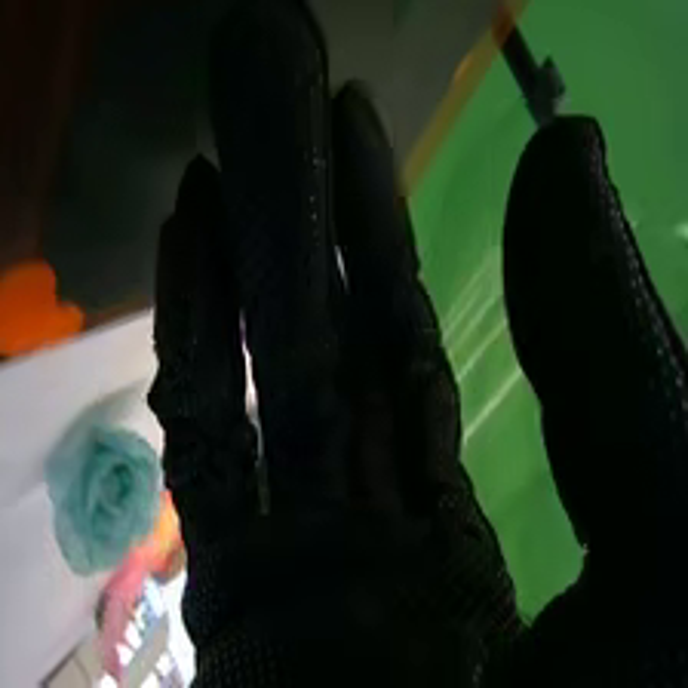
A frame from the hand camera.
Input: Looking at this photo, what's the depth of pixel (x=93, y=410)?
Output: It's about 5.4 inches away.
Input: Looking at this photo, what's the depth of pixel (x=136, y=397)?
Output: It's about 6.2 inches away.
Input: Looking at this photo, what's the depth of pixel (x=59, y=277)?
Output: It's about 3.6 inches away.
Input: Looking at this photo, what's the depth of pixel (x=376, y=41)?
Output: It's about 6.8 inches away.
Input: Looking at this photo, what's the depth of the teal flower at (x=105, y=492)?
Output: It's about 5.5 inches away.
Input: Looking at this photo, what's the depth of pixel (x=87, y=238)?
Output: It's about 3.6 inches away.
